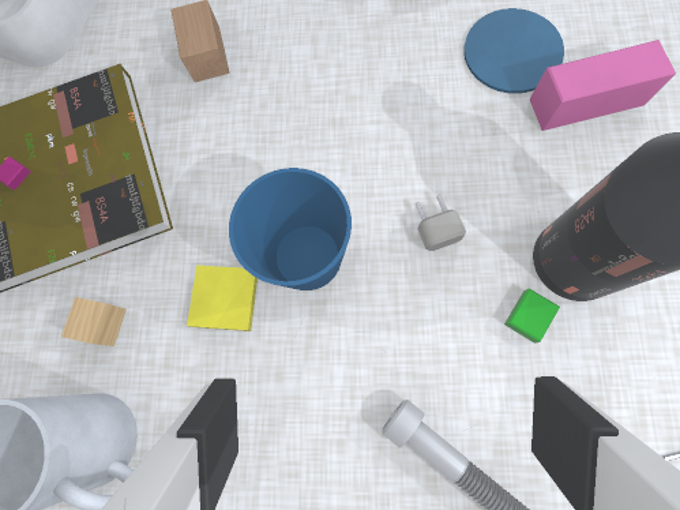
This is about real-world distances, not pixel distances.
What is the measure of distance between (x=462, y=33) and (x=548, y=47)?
0.260ft

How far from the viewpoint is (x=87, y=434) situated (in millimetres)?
300

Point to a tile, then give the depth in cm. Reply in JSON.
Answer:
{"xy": [222, 299], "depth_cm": 37.3}

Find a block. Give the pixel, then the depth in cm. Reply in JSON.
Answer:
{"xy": [532, 315], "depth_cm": 34.6}

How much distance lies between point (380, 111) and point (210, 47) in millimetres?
163

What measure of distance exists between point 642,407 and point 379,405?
197 mm

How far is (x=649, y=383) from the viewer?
34.1 centimetres

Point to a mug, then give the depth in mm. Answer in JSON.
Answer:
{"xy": [72, 452], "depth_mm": 282}

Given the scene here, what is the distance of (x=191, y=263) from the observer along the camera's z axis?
39.3cm

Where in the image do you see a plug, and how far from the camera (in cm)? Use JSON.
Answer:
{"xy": [440, 227], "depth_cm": 35.8}

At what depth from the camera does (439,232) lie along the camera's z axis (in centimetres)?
35.7

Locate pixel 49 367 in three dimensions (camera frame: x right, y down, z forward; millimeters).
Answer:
(-243, 94, 379)

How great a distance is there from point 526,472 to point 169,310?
0.308 m

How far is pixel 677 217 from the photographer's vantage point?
217mm

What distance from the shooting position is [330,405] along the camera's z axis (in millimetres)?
354

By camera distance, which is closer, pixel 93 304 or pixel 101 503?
pixel 101 503

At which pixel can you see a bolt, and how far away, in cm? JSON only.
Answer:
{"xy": [451, 462], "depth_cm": 31.4}

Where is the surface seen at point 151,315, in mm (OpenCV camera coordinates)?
(-159, 51, 384)

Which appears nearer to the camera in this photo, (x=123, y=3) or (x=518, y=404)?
(x=518, y=404)

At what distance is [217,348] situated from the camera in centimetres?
37.3

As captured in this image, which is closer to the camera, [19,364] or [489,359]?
[489,359]

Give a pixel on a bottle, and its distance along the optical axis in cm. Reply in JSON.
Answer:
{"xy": [623, 225], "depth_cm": 24.3}

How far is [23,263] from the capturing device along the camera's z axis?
383 mm
